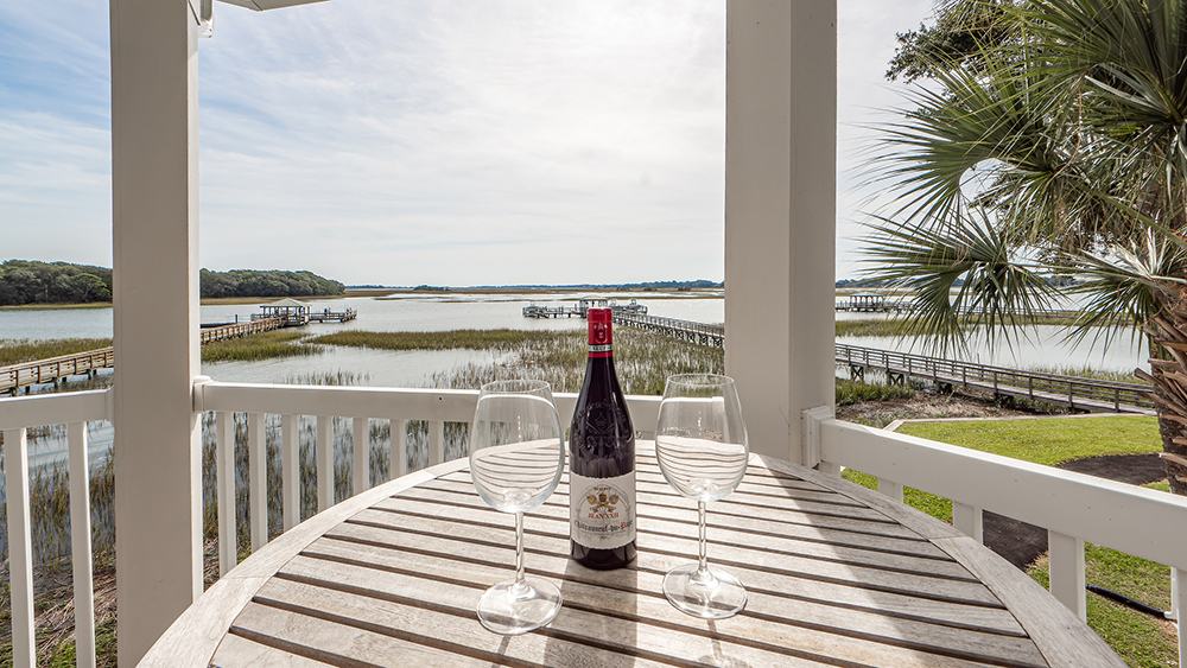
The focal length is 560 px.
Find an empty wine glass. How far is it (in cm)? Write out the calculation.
Location: (518, 488)
Edge pixels: (515, 381), (518, 632)
Apparent size = sqrt((518 - 515)^2 + (632 - 381)^2) = 251 px
Physical size: about 25.1 cm
Depth = focal length * physical size / apparent size = 560 * 25.1 / 251 = 56.0 cm
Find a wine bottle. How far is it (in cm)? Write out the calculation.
Location: (602, 460)
Edge pixels: (600, 309), (602, 567)
Apparent size = sqrt((602 - 600)^2 + (567 - 309)^2) = 258 px
Physical size: about 28.0 cm
Depth = focal length * physical size / apparent size = 560 * 28.0 / 258 = 60.8 cm
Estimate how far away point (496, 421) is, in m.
0.554
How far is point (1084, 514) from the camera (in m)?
0.752
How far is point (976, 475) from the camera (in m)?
0.841
